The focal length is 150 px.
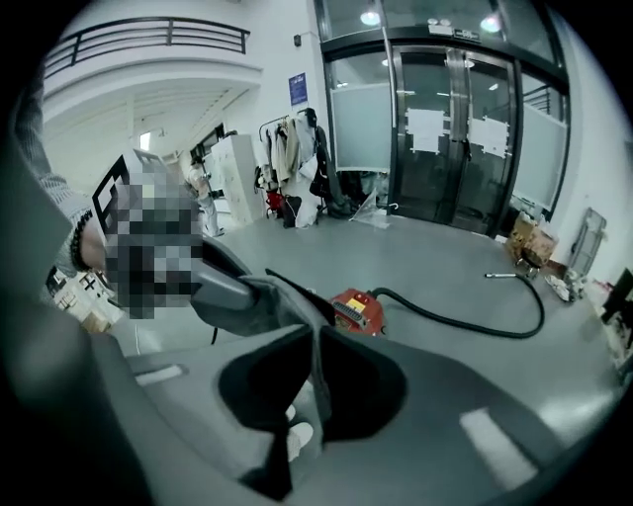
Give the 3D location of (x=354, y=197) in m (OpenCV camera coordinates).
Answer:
(0.658, -0.987, 2.561)

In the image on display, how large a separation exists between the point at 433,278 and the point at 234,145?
3378 millimetres

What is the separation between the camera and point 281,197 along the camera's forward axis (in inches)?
90.49

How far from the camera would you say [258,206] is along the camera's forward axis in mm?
2824

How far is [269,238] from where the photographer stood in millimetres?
1918

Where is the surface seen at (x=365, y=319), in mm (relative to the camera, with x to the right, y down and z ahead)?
(148, 214, 431)

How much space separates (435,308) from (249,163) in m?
3.328

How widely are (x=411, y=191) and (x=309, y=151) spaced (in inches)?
59.97

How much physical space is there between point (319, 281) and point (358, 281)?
311 millimetres

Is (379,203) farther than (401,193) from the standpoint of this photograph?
Yes

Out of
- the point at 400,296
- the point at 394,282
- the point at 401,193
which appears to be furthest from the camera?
the point at 401,193

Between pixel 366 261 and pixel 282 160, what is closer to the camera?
pixel 366 261

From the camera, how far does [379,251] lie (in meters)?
1.445

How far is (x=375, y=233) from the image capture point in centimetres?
173.7

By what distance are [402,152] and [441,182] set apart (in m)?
0.668

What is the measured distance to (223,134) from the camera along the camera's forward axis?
293.9 cm

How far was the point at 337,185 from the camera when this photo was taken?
1.927 meters

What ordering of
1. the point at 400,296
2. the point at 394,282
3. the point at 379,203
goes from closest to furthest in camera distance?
the point at 400,296 < the point at 394,282 < the point at 379,203

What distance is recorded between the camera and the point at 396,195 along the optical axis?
1.991 m

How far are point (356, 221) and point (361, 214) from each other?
0.396 feet

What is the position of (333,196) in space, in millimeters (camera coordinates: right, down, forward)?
(215, -764, 1968)

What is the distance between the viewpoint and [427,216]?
189.0cm
